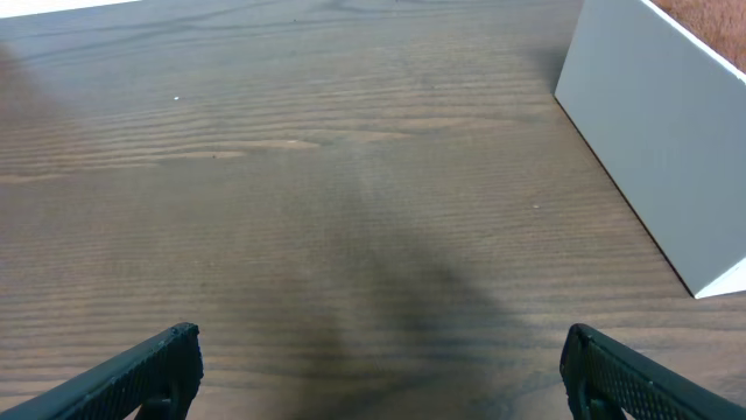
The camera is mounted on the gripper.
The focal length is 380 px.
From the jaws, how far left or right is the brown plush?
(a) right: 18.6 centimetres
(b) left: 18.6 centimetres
(a) right: 18.6 centimetres

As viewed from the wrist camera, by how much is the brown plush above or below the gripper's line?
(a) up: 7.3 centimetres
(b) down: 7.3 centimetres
(a) up: 7.3 centimetres

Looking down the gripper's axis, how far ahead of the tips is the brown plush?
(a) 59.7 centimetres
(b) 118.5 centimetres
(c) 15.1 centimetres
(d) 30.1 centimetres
(c) 15.1 centimetres

